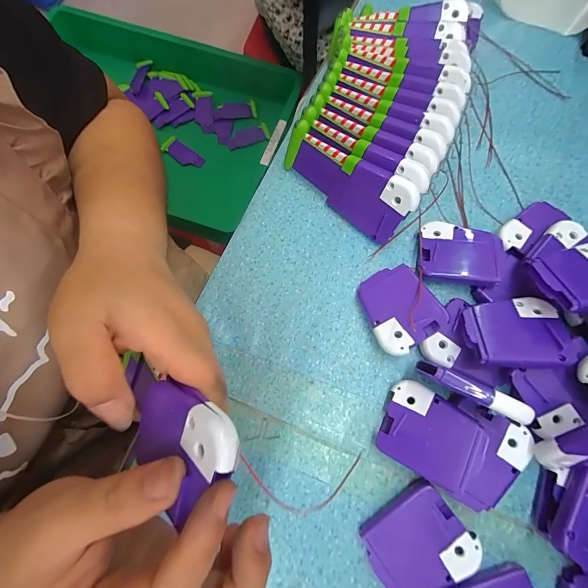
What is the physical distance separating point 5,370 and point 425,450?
28.0cm

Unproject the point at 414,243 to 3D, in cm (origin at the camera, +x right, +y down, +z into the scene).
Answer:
(10.1, -4.3, 27.2)

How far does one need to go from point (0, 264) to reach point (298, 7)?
0.59 meters

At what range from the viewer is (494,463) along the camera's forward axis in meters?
0.21

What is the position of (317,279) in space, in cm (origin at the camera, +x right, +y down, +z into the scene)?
(1.9, -1.2, 26.5)

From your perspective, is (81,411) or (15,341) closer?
(15,341)

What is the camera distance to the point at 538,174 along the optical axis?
29.1cm

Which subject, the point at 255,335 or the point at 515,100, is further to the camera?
the point at 515,100

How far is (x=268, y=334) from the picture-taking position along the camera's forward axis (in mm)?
253

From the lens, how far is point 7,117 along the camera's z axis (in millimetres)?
178

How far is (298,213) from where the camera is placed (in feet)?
0.93

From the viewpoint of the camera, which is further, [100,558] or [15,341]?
[15,341]

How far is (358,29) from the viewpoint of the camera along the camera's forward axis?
0.31m

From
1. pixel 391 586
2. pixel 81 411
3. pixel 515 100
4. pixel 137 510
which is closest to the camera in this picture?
pixel 137 510

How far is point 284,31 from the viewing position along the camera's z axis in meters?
0.55

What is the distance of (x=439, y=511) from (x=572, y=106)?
0.38 metres

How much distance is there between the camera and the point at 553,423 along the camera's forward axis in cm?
21.0

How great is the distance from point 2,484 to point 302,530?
0.20m

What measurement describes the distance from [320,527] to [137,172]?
283 millimetres

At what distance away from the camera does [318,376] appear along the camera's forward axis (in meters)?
0.24

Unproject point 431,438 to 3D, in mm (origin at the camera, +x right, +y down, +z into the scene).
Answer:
(89, 93, 209)

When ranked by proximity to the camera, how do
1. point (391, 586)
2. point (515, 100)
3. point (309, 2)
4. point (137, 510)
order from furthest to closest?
point (309, 2)
point (515, 100)
point (391, 586)
point (137, 510)

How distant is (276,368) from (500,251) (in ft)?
0.65
